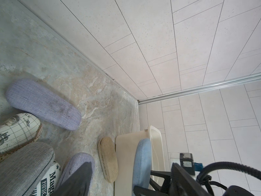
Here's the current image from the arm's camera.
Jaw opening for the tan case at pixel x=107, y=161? Best guess: 0.062 meters.
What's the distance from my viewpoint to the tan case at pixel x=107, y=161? That's 0.381 meters.
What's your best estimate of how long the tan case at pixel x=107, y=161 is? It's 0.160 meters long.
